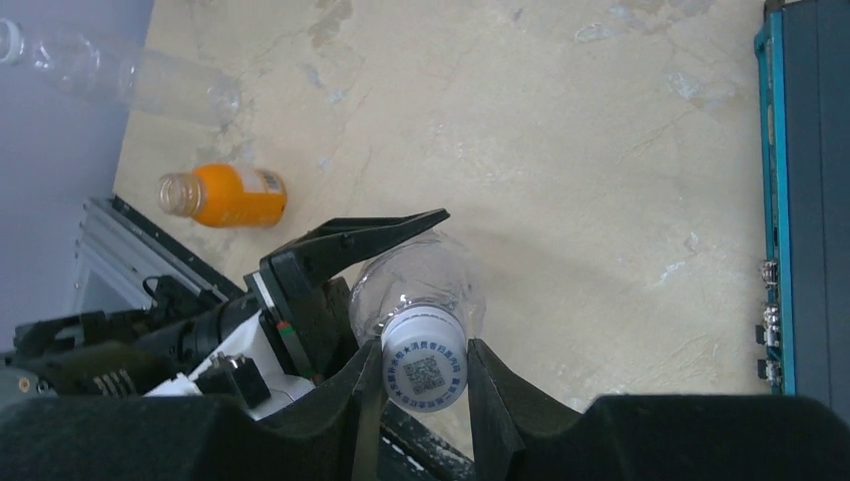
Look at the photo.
Using column numbers that increase to the right, is the column of the printed code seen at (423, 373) the bigger number compared with the bottle seen at (89, 64)?
a) no
b) yes
b)
Pulled directly away from the camera, would the bottle seen at (89, 64) lead the way ahead of the printed code?
a) yes
b) no
a)
If the arm carries something sideways from the bottle seen at (89, 64) to the white cap seen at (423, 340), which direction does it move across the picture, left or right?
a) right
b) left
a)
A robot reported the printed code as the less distant object compared with the bottle seen at (89, 64). Was that report accurate?
a) yes
b) no
a)
